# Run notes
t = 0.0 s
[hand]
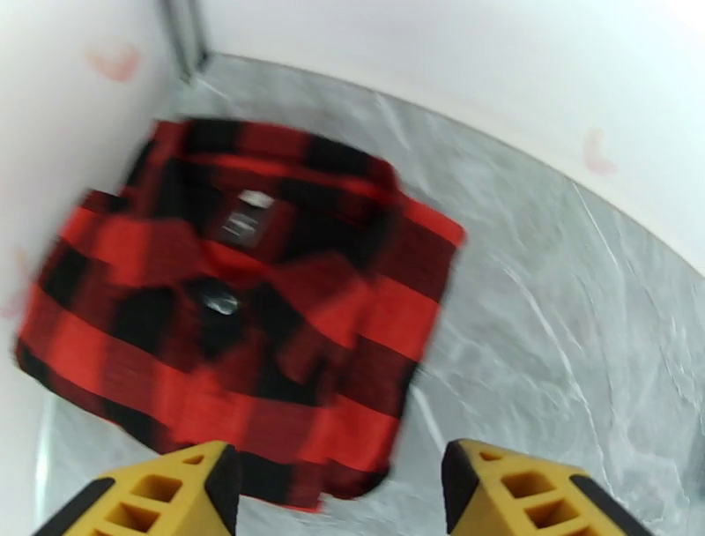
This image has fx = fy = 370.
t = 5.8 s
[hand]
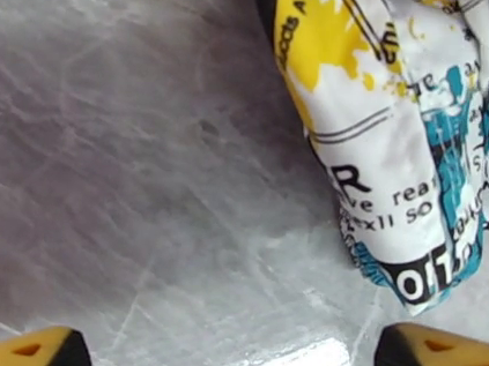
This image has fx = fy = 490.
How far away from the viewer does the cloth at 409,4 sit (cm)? 12.9 cm.
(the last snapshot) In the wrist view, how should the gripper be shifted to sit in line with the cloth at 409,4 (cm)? Right 4.7 cm; up 5.2 cm.
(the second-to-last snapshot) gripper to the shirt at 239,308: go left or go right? Left.
